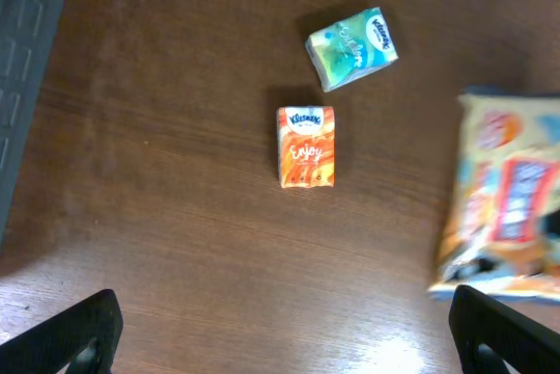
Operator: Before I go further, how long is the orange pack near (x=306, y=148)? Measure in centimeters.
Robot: Probably 7.3cm.
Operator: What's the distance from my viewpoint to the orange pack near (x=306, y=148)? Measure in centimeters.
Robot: Roughly 31.0cm.
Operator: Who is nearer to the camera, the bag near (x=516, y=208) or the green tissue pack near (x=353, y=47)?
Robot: I'd say the green tissue pack.
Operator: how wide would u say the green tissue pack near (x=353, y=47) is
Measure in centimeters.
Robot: The green tissue pack near (x=353, y=47): about 7.4cm.
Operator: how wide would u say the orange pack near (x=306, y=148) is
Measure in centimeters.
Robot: Something like 5.2cm.
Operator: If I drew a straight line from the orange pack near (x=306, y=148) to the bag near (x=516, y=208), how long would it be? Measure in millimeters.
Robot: 248mm
